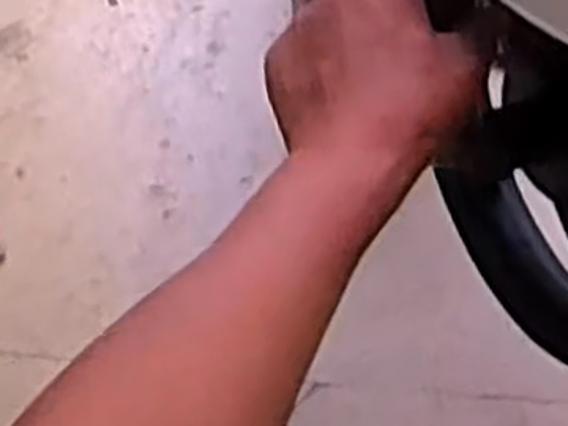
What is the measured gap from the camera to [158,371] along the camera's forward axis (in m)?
0.403

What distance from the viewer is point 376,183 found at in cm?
47.7

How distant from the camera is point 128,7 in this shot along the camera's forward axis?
1.082 metres

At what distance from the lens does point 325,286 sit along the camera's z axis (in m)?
0.453

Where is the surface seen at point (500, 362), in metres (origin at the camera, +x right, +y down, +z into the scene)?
(0.175, 0.120, 0.931)

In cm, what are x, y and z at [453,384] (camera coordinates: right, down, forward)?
(13.6, 13.6, 92.5)

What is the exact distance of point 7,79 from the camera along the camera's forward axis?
3.453 feet

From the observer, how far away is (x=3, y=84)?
1051mm

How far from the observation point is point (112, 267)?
0.973 metres

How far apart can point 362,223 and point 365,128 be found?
0.046 meters

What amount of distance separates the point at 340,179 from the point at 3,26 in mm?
688

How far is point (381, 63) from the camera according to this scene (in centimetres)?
50.3

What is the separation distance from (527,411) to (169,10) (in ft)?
1.617

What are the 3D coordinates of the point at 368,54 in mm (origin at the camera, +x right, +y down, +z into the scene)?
(38, -71, 507)

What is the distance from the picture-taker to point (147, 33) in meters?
1.070
